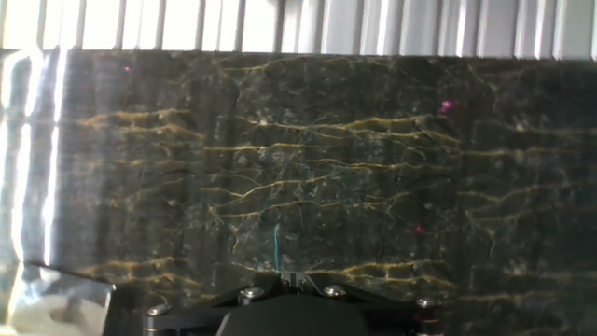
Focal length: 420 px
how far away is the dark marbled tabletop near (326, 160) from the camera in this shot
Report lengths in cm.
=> 43.0 cm.
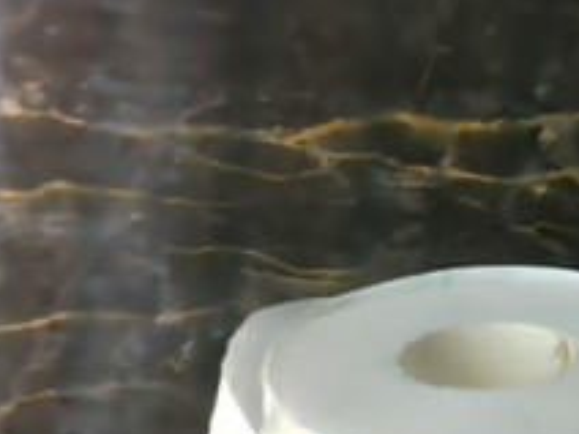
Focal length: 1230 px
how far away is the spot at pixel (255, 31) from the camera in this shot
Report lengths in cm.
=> 36.3 cm.
